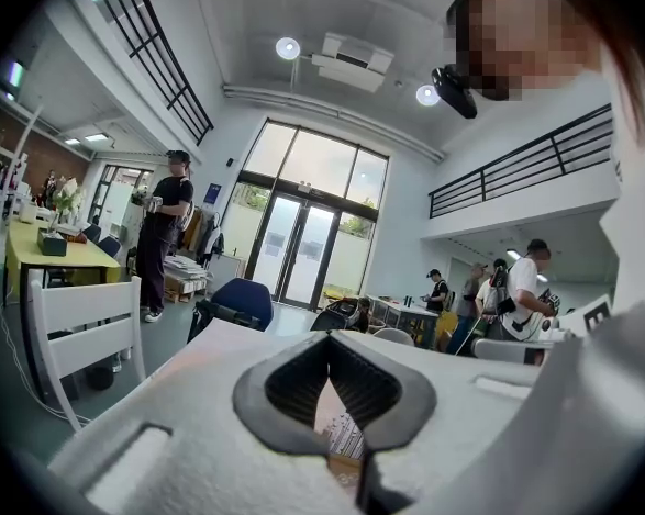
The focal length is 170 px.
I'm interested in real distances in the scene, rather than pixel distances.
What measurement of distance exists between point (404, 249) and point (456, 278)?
1.964 m

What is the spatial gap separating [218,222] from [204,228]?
0.959ft

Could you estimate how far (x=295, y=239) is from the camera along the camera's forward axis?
145.17 inches

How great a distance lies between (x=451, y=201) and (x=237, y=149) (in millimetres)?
5134

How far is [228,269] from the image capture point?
9.719 feet

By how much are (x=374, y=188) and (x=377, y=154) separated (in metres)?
1.074

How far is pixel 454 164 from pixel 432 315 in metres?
3.724

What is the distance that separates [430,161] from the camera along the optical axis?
12.270ft

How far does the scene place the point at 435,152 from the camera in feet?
11.039

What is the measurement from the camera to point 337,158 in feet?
12.681

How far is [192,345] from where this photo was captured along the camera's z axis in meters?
0.384

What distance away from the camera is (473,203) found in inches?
100.07

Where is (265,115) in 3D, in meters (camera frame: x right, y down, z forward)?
(-1.509, -3.638, 3.347)

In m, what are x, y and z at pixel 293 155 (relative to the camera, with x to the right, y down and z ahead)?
(-0.733, -2.560, 3.720)

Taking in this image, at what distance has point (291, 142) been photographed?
3.699 m

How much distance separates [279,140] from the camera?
3.680 meters

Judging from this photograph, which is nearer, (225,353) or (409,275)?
(225,353)

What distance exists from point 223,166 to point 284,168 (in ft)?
4.631

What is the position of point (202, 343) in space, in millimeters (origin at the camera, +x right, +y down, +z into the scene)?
(-365, 263, 415)

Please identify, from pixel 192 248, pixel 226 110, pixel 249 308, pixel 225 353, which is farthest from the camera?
pixel 226 110

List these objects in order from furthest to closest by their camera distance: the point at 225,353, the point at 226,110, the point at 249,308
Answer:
the point at 226,110, the point at 249,308, the point at 225,353
